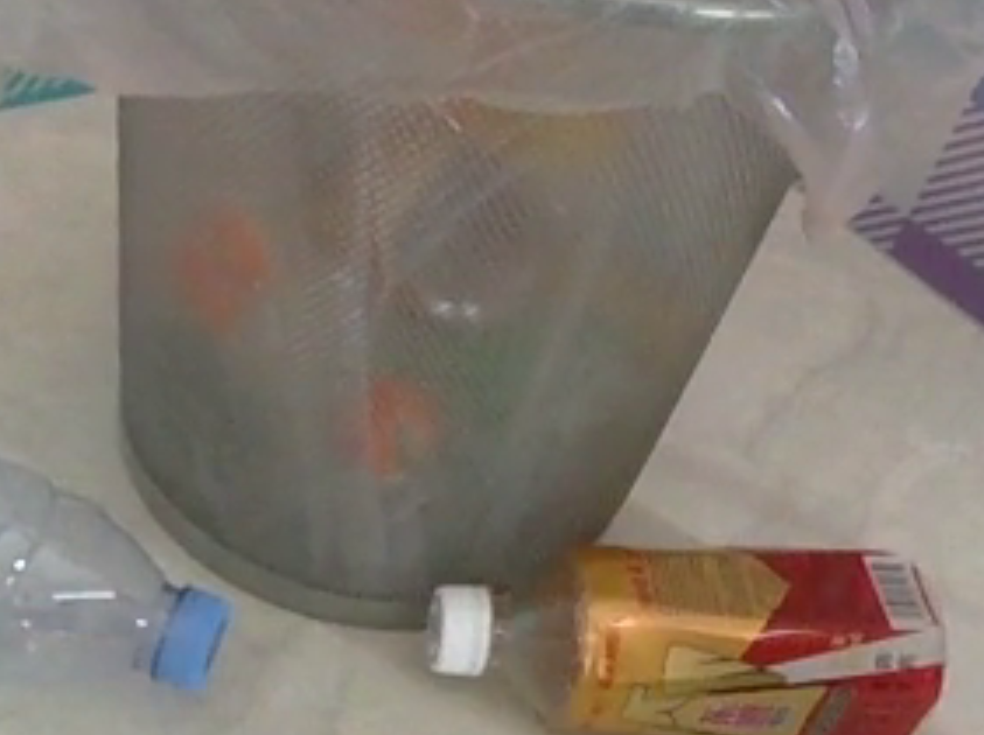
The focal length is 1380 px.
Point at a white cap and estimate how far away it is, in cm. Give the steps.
Location: (463, 614)
Edges: (460, 586), (460, 673)
Apparent size = 673 - 586 = 87 px
True size: about 3.0 cm
Depth = focal length * true size / apparent size = 1380 * 3.0 / 87 = 47.6 cm
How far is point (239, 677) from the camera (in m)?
0.479
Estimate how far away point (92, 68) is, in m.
0.381
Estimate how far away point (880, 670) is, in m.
0.484
